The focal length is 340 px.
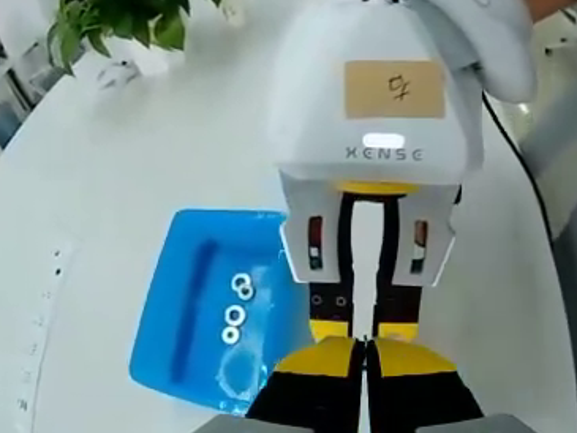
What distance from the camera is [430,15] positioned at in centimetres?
7.3

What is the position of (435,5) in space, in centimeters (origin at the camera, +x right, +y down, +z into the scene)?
(3.7, -5.7, 7.0)

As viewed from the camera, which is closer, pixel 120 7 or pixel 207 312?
pixel 207 312

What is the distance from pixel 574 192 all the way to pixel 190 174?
47.2 cm

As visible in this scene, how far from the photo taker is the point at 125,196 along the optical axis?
0.428 meters

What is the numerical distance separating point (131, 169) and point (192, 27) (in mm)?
521

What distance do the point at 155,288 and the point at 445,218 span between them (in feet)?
0.788

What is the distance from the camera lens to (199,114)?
495 millimetres

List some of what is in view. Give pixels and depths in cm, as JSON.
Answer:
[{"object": "container", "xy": [187, 321], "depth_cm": 30.2}]

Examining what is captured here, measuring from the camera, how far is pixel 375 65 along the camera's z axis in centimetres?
7.5

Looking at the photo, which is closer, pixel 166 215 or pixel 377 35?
pixel 377 35

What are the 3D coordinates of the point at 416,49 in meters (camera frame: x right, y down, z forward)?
(0.031, -0.042, 0.072)

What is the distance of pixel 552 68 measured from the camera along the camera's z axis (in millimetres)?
1438

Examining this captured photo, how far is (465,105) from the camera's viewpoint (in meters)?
0.078

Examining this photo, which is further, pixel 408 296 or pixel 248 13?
pixel 248 13

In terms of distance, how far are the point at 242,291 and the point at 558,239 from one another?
0.357 meters

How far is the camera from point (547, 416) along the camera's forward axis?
17.3 centimetres

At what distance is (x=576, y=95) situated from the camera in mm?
238
